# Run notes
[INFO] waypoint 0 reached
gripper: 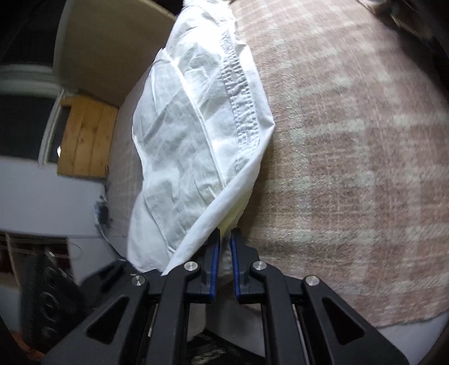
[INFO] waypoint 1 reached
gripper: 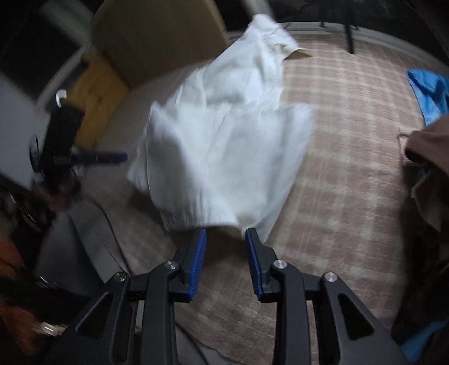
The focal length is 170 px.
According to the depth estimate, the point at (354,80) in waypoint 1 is 183 mm from the camera.
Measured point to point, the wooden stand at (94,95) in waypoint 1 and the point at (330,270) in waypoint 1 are 975 mm apart.
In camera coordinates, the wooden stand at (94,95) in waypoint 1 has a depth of 552 mm.
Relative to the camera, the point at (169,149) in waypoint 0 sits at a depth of 205 mm.
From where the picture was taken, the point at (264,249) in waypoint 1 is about 93 mm away.
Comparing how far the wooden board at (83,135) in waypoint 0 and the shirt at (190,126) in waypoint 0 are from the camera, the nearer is the shirt.
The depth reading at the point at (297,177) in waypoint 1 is 182 mm.
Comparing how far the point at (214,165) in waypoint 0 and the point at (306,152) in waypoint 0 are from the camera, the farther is the point at (214,165) in waypoint 0.
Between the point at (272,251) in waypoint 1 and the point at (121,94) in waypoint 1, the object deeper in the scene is the point at (121,94) in waypoint 1.
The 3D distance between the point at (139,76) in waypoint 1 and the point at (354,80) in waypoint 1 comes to 776 mm.
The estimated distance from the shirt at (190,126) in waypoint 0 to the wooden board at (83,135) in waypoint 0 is 731 mm.
